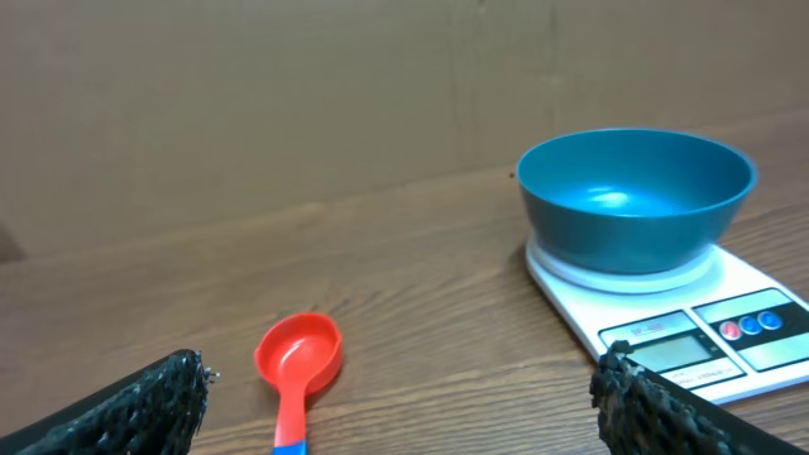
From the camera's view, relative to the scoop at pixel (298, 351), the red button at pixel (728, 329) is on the right.
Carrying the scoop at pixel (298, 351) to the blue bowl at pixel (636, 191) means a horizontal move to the right in the frame.
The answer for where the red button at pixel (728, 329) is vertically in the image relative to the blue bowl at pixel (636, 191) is down.
